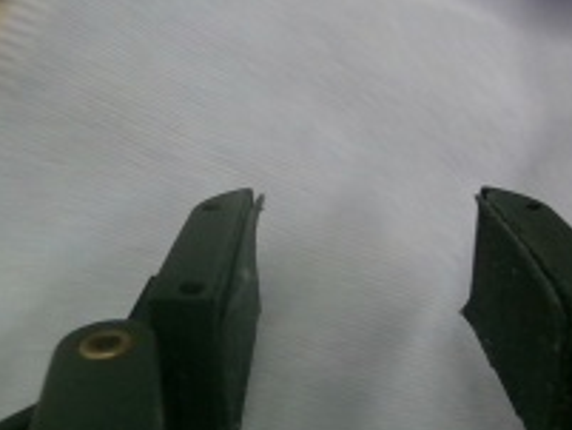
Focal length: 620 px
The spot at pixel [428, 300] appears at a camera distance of 5.2 inches.
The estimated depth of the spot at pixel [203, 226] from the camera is 3.5 inches.
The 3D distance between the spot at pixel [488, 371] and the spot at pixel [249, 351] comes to 2.4 inches.
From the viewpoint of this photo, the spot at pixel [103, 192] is 5.1 inches away.
